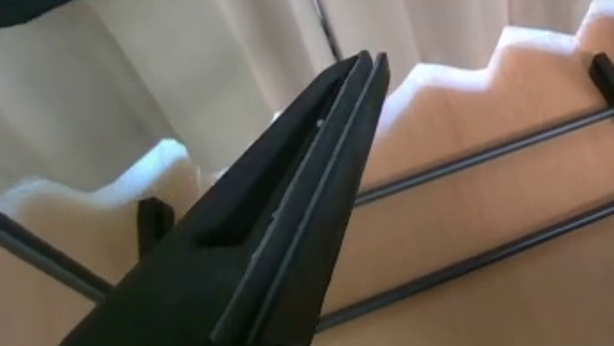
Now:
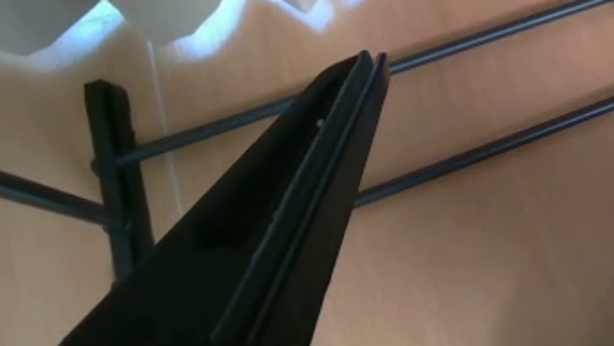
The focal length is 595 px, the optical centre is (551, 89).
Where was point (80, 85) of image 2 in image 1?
[135, 207]
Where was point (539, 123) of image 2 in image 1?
[547, 228]
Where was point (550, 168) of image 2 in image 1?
[558, 270]
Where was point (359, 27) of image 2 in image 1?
[384, 150]
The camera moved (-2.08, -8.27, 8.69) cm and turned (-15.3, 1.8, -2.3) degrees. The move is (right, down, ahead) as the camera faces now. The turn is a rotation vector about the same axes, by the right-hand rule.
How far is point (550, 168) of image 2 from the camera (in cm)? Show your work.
In image 1: (558, 270)
Lens distortion: small
Without the rotation = (558, 270) rotated by (15.3, -1.8, 2.3) degrees = (535, 106)
Disparity in y = 106 - 168 = -62 px
Pixels from centre = 106 - 89 = 17 px
Depth = (focal length · move down - pixels from centre · move ahead) / disparity = (595 · (-8.27) - 17 · 8.69) / (-62) = (-4920.65 - 147.73) / (-62) = -5068.38 / (-62) = 81.7 cm
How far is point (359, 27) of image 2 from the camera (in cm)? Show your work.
In image 1: (384, 150)
Lens distortion: small
Without the rotation = (384, 150) rotated by (15.3, -1.8, 2.3) degrees = (363, -17)
Disparity in y = -17 - 27 = -44 px
Pixels from centre = -17 - 89 = -106 px
Depth = (focal length · move down - pixels from centre · move ahead) / disparity = (595 · (-8.27) - (-106) · 8.69) / (-44) = (-4920.65 - (-921.14)) / (-44) = -3999.51 / (-44) = 90.9 cm
